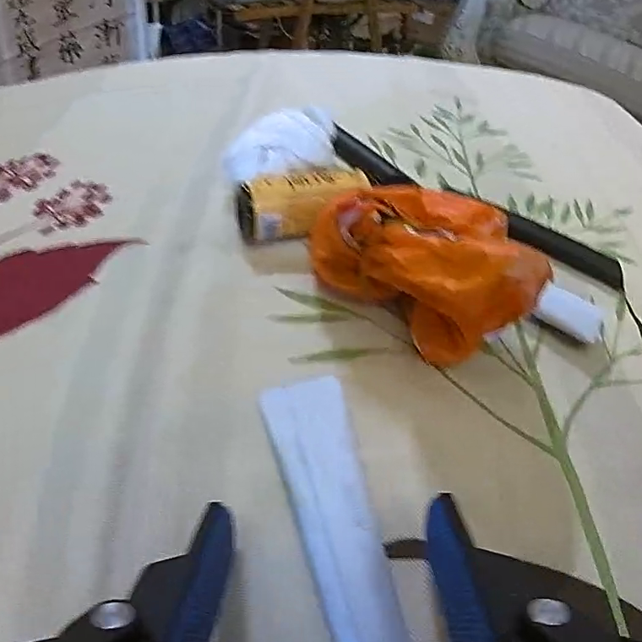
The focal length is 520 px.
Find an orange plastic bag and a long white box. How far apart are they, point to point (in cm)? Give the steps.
Orange plastic bag: at (423, 258), depth ≈ 12.7 cm
Long white box: at (339, 546), depth ≈ 11.4 cm
Difference across the image ≈ 7.2 cm
Depth difference = 12.7 - 11.4 = 1.3 cm
Total distance = √(difference across the image² + depth difference²) = √(7.2² + 1.3²) = 7.3 cm
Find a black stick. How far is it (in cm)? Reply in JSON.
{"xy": [563, 249], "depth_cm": 19.9}
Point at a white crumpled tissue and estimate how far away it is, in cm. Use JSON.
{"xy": [280, 144], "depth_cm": 19.5}
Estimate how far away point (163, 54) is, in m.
1.201
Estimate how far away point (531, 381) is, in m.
0.162
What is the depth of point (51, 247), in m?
0.193
